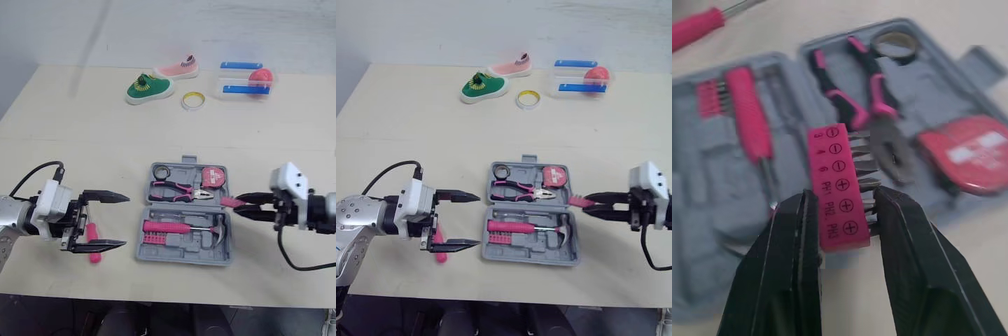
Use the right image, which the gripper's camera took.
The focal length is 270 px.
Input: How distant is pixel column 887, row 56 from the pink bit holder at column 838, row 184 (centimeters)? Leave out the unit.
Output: 18.9
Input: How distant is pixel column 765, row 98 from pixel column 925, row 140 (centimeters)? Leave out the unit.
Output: 13.1
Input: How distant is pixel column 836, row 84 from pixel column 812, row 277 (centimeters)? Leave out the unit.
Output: 19.7
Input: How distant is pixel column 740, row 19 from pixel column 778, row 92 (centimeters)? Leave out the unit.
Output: 14.8
